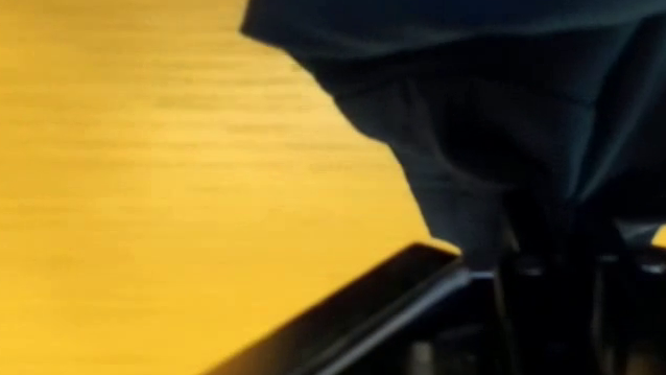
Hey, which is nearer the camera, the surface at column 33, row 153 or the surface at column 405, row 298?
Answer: surface at column 405, row 298
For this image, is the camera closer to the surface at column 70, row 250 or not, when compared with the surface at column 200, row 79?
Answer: no
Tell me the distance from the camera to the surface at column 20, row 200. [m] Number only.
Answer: 0.235
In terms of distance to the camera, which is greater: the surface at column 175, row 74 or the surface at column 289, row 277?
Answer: surface at column 289, row 277
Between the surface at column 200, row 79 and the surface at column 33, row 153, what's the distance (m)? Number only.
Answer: 0.055
